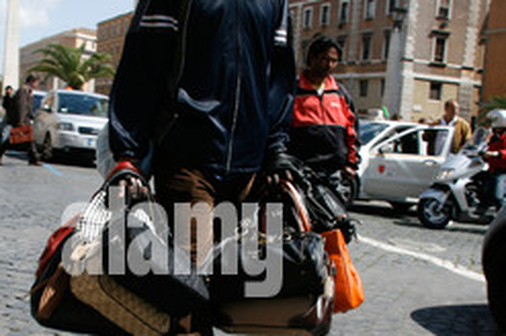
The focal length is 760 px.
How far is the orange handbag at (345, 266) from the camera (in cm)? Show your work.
Opposite edges: (338, 228), (350, 311)
True size ≈ 31.8 cm
Apparent size = √((350 − 338)² + (311 − 228)²) = 84 px
Distance from the camera = focal length × true size ÷ apparent size = 760 × 31.8 ÷ 84 = 287.7 cm
